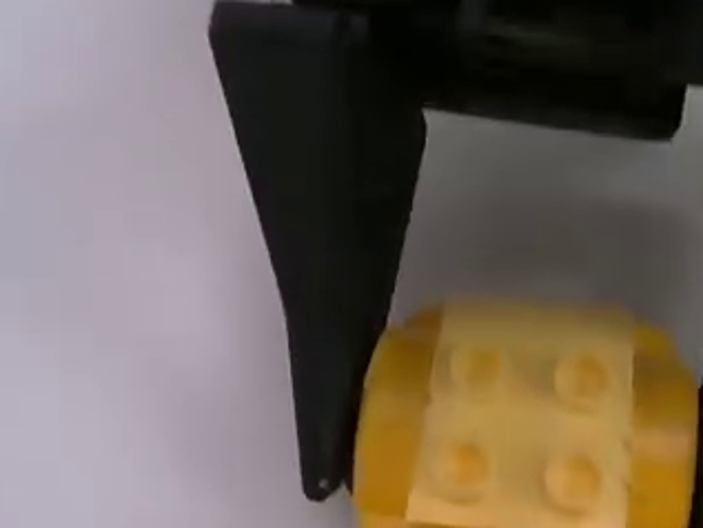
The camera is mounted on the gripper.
Please tell me the depth of the spot at pixel (x=304, y=151) as seen from the camera.
Answer: 130 millimetres
Please tell me the depth of the spot at pixel (x=697, y=58) as seen from the camera.
Answer: 112 millimetres
Please tell me the depth of the spot at pixel (x=129, y=440) as seen from the camera.
Answer: 182 millimetres
Please tell me the depth of the spot at pixel (x=29, y=145) as seen from the camera.
Answer: 231 millimetres
